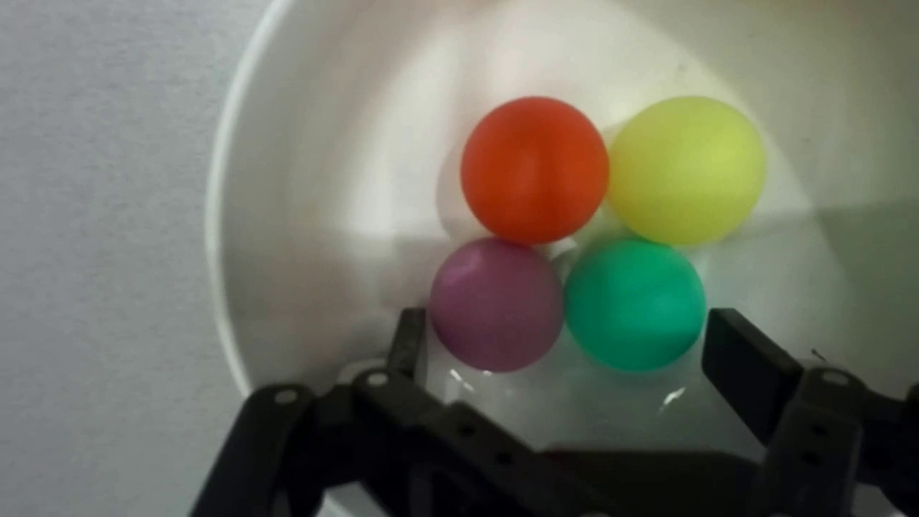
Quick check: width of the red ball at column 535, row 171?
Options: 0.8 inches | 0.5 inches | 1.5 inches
1.5 inches

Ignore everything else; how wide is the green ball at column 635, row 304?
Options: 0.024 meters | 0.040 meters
0.040 meters

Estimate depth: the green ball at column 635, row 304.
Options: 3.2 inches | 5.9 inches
5.9 inches

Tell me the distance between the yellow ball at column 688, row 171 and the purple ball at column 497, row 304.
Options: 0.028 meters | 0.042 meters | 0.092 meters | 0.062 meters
0.062 meters

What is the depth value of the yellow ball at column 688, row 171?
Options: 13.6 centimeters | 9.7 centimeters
13.6 centimeters

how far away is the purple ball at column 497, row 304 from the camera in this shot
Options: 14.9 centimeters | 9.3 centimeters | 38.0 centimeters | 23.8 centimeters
14.9 centimeters

